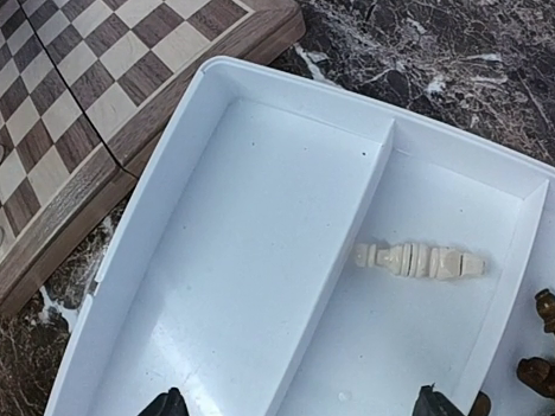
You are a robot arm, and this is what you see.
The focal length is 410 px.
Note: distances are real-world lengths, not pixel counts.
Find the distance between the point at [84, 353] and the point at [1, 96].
22.0 cm
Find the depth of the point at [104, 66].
24.5 cm
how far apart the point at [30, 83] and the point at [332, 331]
27.5 cm
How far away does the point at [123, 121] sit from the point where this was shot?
22.9 cm
